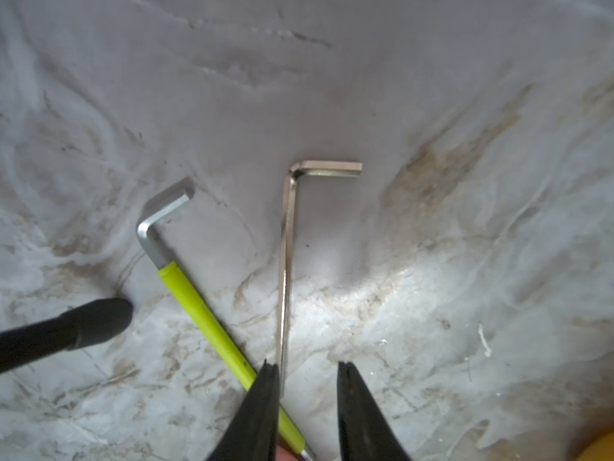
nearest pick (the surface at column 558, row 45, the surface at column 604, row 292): The surface at column 558, row 45.
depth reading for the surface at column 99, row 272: 0.13 m.
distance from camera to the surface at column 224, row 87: 0.09 m.
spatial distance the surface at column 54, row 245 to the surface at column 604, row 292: 0.24 m.
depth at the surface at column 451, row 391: 0.13 m.
